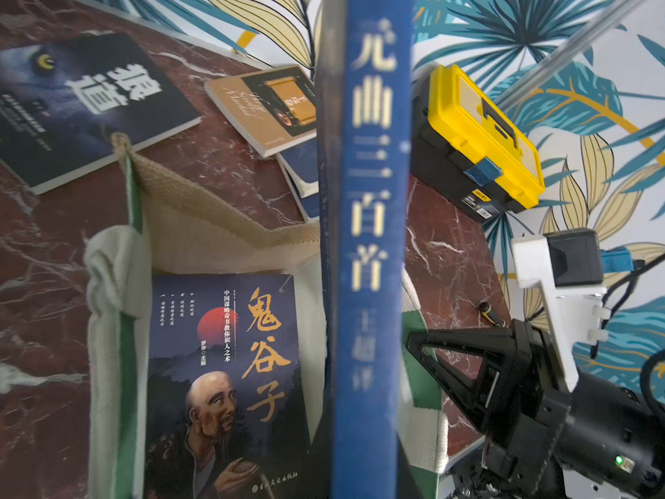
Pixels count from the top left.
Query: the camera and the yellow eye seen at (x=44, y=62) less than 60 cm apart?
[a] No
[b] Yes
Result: [b]
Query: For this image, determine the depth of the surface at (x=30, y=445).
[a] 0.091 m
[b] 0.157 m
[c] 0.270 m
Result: [c]
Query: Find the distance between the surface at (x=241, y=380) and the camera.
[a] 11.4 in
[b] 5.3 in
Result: [a]
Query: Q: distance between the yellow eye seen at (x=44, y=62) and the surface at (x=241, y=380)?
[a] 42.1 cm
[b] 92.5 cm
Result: [a]
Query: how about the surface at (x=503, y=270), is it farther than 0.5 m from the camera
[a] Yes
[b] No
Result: [a]
